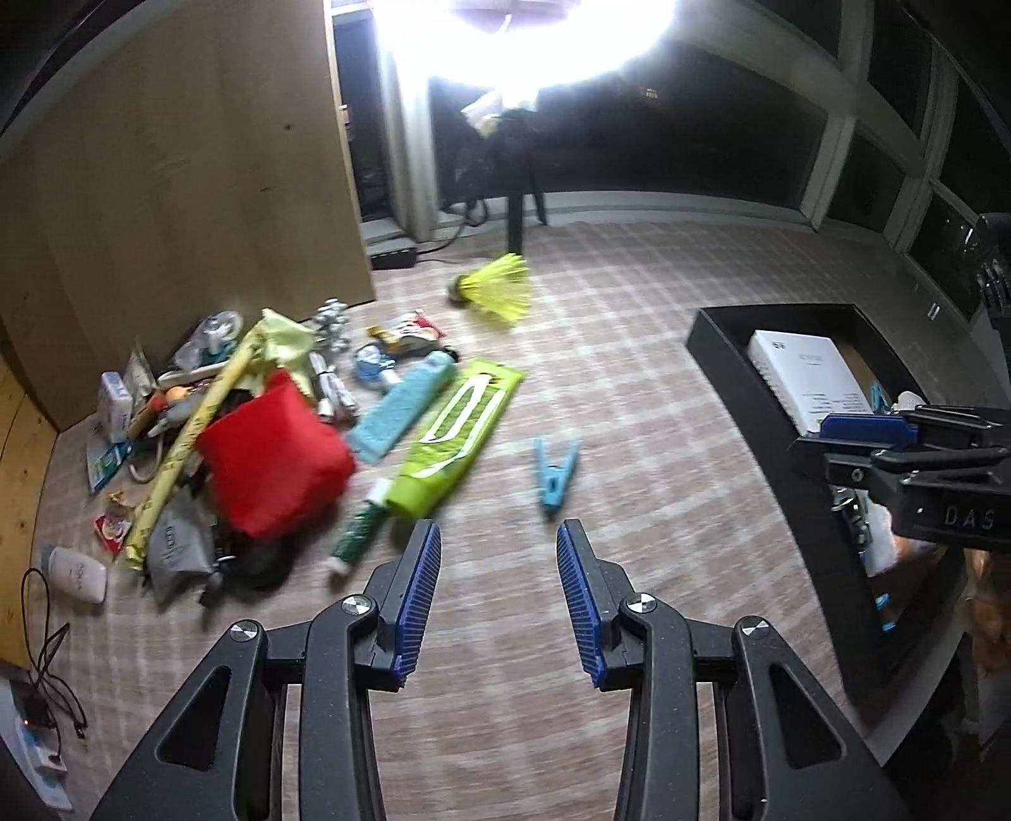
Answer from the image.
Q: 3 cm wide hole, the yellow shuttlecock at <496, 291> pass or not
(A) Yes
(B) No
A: (B) No
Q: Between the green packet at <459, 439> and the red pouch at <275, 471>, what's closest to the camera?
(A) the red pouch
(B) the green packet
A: (A) the red pouch
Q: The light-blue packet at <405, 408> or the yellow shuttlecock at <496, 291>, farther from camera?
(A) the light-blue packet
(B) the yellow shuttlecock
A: (B) the yellow shuttlecock
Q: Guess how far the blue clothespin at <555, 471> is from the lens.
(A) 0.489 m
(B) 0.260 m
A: (B) 0.260 m
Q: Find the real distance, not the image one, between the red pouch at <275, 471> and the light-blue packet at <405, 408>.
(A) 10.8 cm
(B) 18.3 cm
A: (A) 10.8 cm
